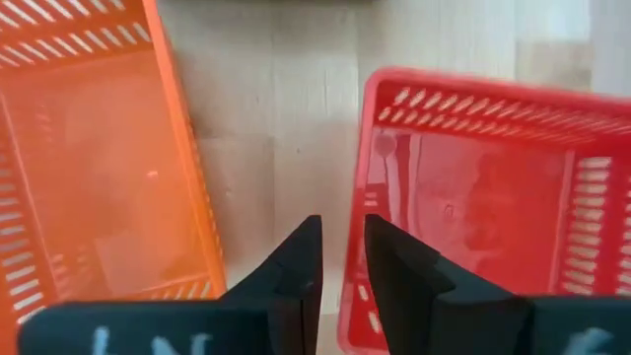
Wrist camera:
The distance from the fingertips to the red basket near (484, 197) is 4.4 inches.
